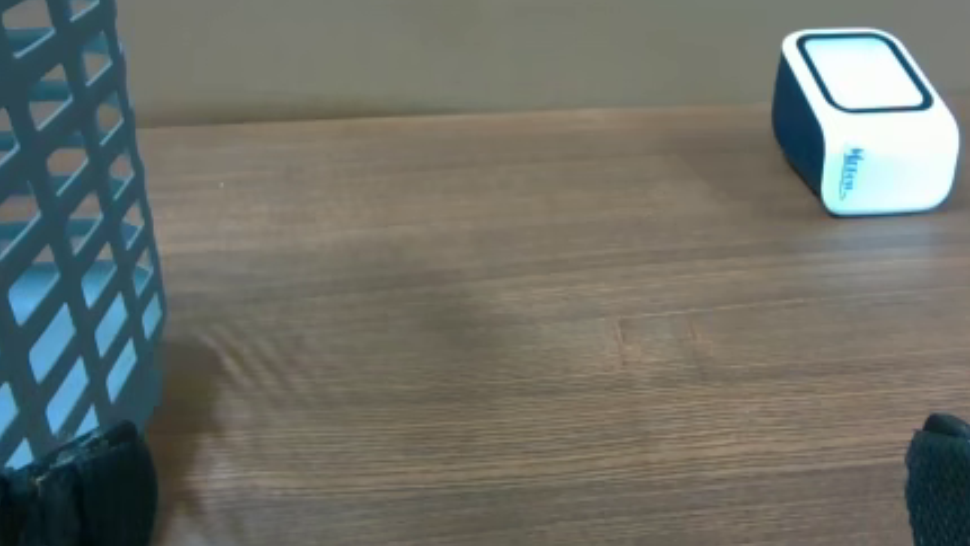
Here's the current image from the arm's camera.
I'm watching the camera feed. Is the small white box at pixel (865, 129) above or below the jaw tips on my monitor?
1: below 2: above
2
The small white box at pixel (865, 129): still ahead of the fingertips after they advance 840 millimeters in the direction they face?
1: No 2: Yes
1
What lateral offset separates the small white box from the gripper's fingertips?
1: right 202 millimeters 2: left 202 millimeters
1
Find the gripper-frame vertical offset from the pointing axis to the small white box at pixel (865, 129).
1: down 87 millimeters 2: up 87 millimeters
1
